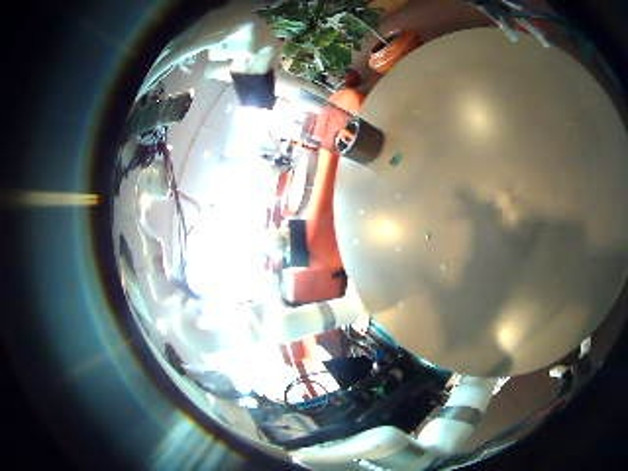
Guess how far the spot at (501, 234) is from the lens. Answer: The depth is 0.178 m.
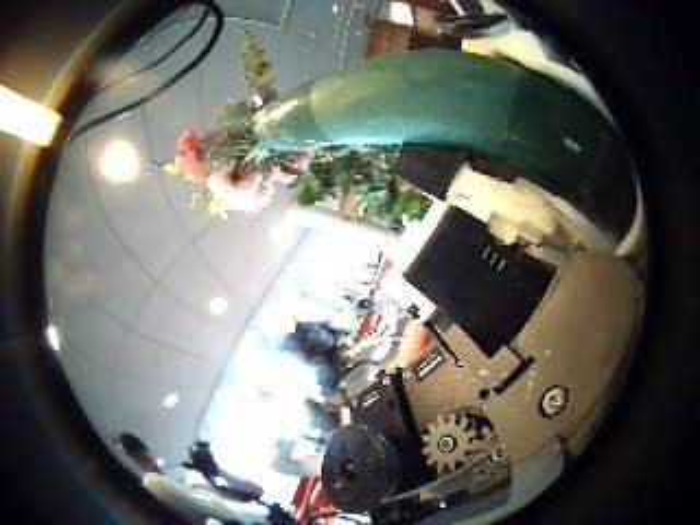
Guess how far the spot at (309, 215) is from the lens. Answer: The depth is 3.372 m.
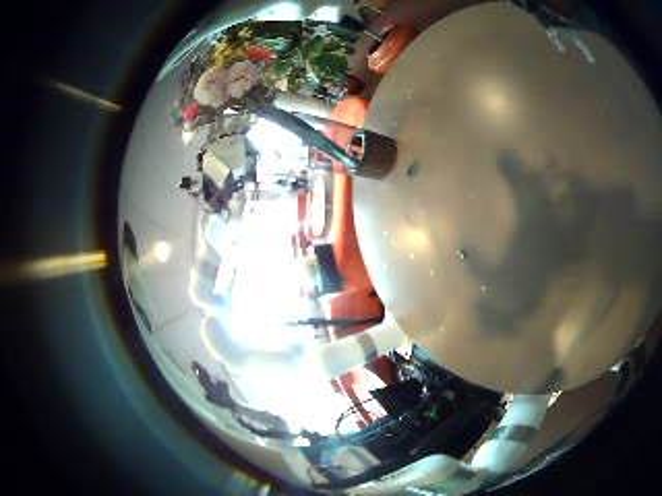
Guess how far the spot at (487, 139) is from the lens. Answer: The depth is 0.200 m.
